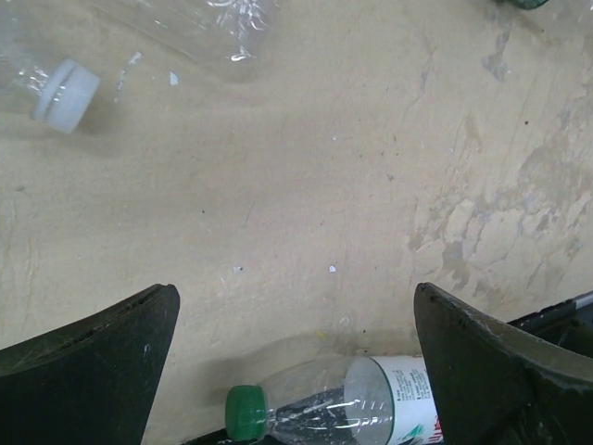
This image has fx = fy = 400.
[request] Compute the depth of pixel (273,310) in camera coordinates. (Unit: metres)
[reply] around 0.280 m
[request] What's the distance from my viewpoint to pixel (357,282), in metres?
[reply] around 0.307 m
[request] What distance separates pixel (512,45) from the camera, in metres?
[reply] around 0.342 m
[request] So how far away from us is pixel (247,275) in this picture, in metres?
[reply] around 0.268 m
[request] Work out how far pixel (159,154) is from the camera's viewpoint. (Unit: metres)
[reply] around 0.235 m
[request] Give an estimate of the distance between pixel (315,176) and pixel (159,154). (Unit: metres)
[reply] around 0.103 m
[request] How far is pixel (259,180) from pixel (273,310), in metres?
[reply] around 0.091 m
